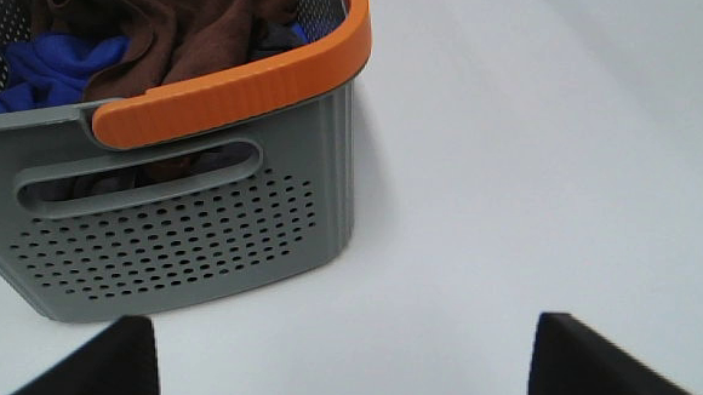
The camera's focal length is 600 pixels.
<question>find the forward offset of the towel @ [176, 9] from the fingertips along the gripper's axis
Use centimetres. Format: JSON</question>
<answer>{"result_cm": 39.8}</answer>
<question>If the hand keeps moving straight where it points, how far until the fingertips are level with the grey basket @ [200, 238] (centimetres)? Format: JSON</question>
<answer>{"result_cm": 22.2}</answer>
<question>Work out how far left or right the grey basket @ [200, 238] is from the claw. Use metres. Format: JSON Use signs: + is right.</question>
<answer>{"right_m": -0.081}</answer>
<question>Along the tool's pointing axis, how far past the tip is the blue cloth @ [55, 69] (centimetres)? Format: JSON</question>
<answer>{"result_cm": 35.7}</answer>
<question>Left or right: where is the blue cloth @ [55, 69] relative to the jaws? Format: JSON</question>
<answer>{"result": "left"}</answer>
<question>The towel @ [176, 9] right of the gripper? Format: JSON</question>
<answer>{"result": false}</answer>
